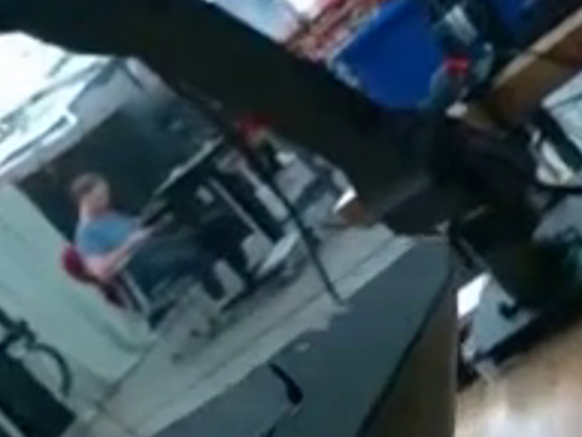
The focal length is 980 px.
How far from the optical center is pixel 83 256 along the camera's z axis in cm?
515.9

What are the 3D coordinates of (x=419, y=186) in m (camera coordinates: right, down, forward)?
(0.085, -0.021, 0.642)

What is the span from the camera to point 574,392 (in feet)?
1.876

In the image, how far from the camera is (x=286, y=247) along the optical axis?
571.7 centimetres

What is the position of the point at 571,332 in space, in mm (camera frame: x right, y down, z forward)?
(185, 77, 638)

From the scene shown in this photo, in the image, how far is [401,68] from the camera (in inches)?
78.87

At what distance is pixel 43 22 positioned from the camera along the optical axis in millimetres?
542

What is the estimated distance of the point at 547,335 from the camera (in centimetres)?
66.3

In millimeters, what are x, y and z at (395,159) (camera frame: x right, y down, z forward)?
(68, -38, 639)

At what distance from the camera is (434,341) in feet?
0.272

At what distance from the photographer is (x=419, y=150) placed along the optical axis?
633 mm

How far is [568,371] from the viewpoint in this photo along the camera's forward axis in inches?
23.62
